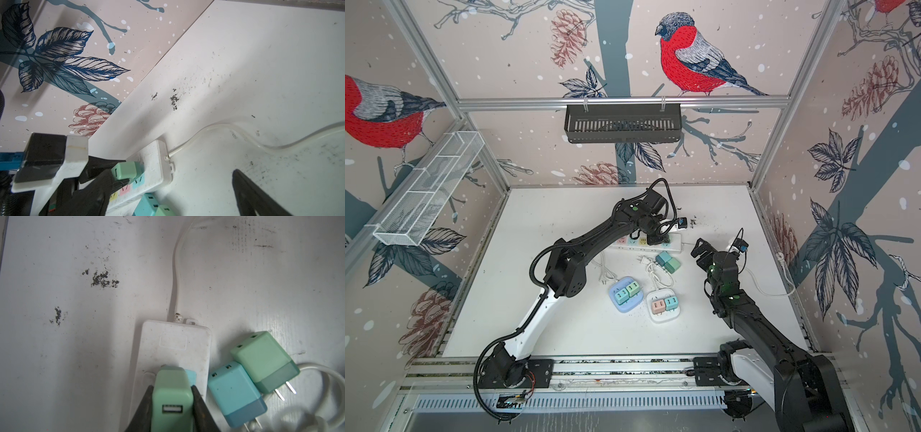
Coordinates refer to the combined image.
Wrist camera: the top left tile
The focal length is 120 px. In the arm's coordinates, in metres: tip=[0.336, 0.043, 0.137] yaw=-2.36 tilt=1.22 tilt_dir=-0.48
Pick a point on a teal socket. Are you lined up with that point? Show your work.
Teal socket: pixel (138, 181)
Going straight down, the gripper lands at: (226, 187)
Error right in the image ≈ -0.151 m
Error up in the image ≈ 0.016 m
Image right, in the arm's axes = (cos(yaw), sin(yaw)) = (cos(-2.36), sin(-2.36)) = (-0.710, -0.704)
Image up, in the arm's axes = (-sin(yaw), cos(yaw)) = (0.704, -0.710)
Move = error right × image right + error up × image up = -0.151 × (-0.710, -0.704) + 0.016 × (0.704, -0.710) = (0.118, 0.095) m
New position = tip + move = (0.336, 0.043) + (0.118, 0.095) = (0.454, 0.138) m
Length of the move = √(0.118² + 0.095²) = 0.151 m
Lined up (within 0.02 m)? 0.151 ≥ 0.02, so no
